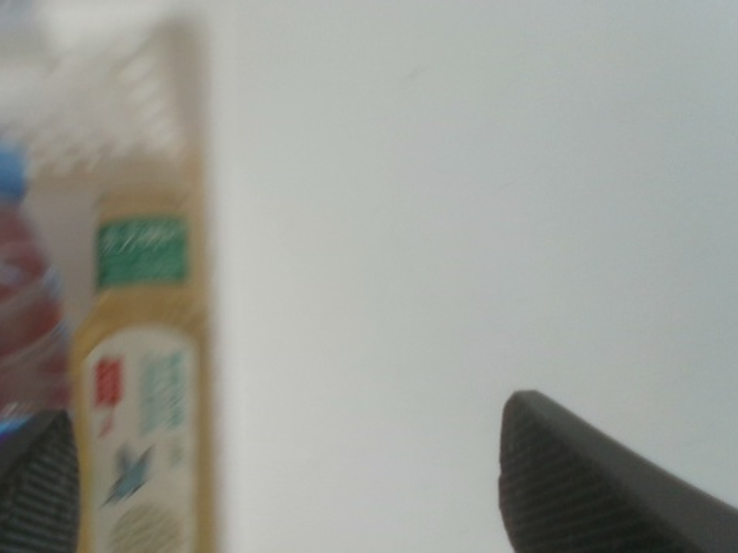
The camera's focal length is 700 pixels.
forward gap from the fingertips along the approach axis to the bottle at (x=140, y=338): 126 millimetres
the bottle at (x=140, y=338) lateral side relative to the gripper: Left
